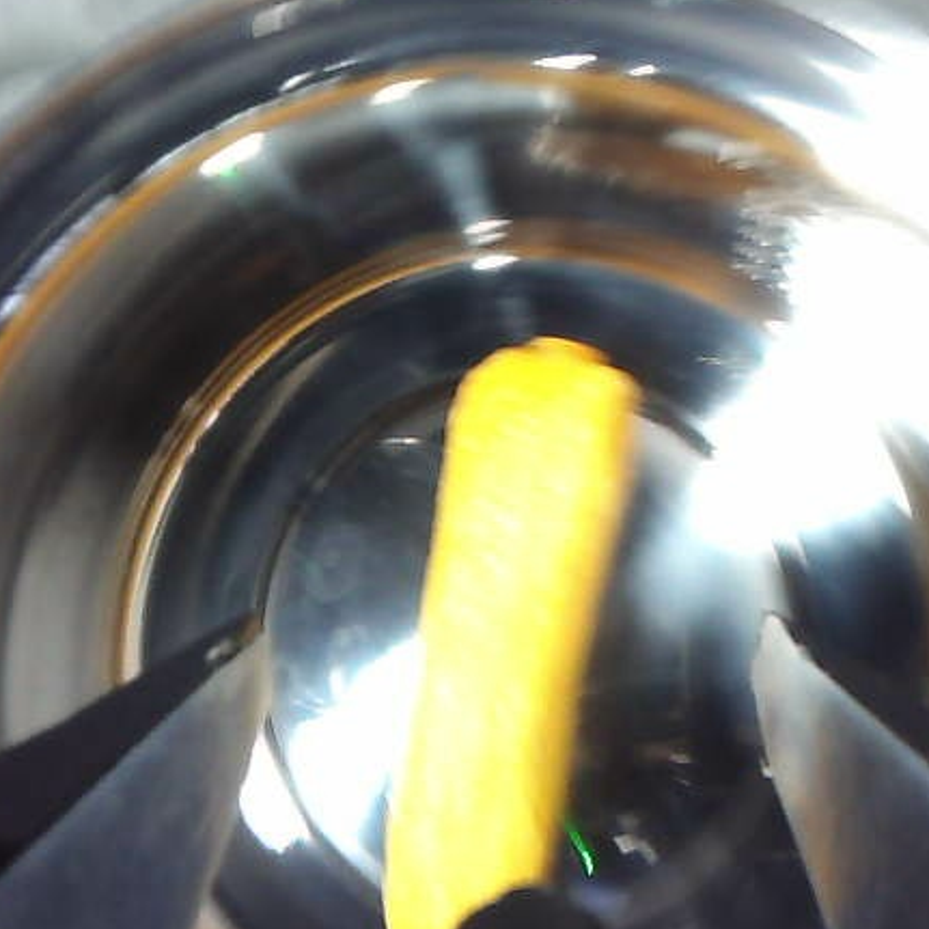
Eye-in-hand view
Compared with the jaws, the steamer is off to the left.
Right now, the yellow corn is 6 centimetres from the gripper tips.
The remaining forward travel before the fingers are even with the steamer is 7 centimetres.
